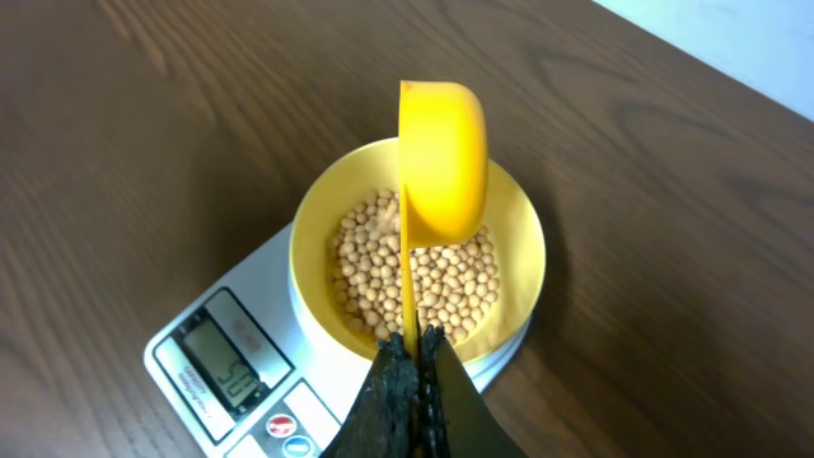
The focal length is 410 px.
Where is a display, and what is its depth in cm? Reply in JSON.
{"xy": [233, 375], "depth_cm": 22.7}
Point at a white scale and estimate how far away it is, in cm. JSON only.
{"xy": [258, 382], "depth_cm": 22.5}
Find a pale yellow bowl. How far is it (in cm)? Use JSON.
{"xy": [363, 172], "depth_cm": 22.3}
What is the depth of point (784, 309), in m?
0.269
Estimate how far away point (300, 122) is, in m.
0.328
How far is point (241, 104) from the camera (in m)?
0.335
